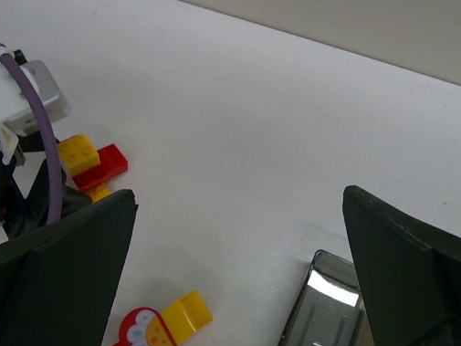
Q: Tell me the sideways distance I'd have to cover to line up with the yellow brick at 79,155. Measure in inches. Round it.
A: left: 6 in
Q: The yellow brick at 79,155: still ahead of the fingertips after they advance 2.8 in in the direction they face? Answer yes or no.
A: yes
